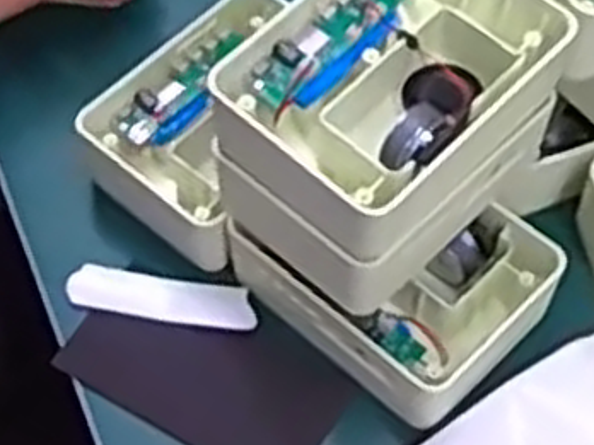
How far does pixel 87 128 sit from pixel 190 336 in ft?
0.41

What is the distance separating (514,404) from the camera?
59.0cm

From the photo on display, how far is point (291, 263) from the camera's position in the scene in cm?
59.1

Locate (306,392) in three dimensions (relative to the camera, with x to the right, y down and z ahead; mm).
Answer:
(4, 84, 597)

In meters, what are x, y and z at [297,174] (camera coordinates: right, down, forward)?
(0.000, -0.021, 0.541)

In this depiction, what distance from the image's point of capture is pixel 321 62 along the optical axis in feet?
1.84

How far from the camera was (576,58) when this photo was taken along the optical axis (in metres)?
0.57

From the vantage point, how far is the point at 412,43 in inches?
21.87

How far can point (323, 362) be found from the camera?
1.959 feet

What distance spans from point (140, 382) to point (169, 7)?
0.900 feet

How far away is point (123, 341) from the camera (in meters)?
0.62

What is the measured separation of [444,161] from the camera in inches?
20.39

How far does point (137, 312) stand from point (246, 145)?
12.3 centimetres

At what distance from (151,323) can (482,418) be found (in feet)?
0.57

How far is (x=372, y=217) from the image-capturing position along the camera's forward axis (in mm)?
516

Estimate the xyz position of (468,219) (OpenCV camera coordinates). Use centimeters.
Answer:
(8.4, -0.1, 59.8)
